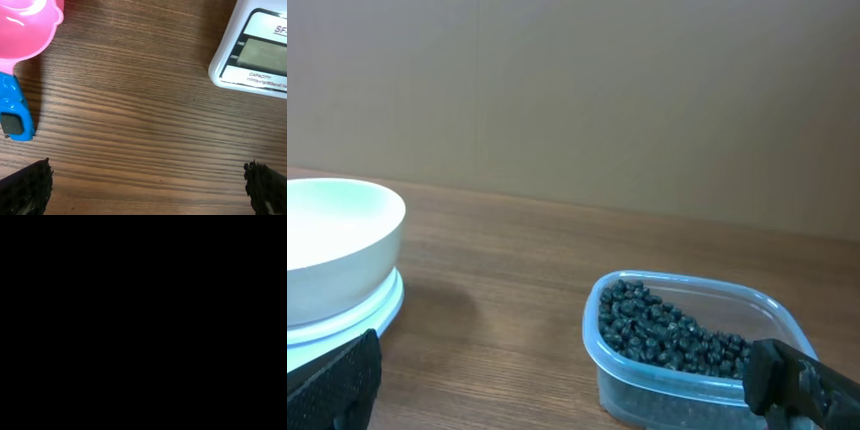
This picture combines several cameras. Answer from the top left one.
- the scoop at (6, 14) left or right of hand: Left.
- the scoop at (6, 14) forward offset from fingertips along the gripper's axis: 2.9 in.
